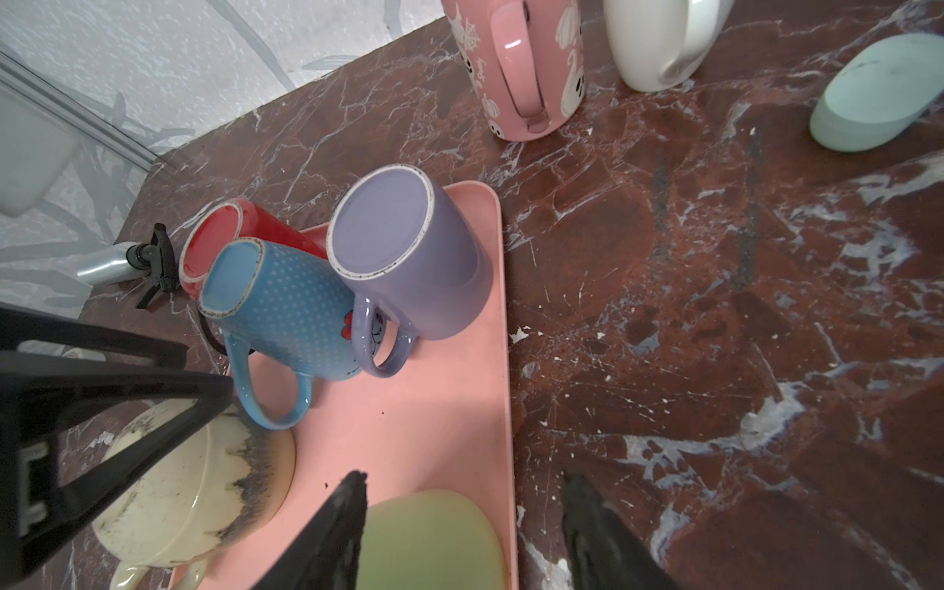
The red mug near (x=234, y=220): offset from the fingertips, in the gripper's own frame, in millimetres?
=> left 174 millimetres; up 21 millimetres; forward 199 millimetres
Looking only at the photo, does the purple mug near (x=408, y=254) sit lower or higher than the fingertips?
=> higher
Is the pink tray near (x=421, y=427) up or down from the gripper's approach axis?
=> down
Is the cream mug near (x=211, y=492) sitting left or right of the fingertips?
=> left
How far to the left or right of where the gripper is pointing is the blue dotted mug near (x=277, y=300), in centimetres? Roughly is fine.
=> left 11 centimetres
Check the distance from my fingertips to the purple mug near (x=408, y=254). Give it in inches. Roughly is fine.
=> 4 inches
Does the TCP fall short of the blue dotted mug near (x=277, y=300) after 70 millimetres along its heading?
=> yes
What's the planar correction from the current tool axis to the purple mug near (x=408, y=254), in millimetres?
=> left 25 millimetres; up 28 millimetres
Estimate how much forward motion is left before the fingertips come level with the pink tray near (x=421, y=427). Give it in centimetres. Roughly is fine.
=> 11 centimetres
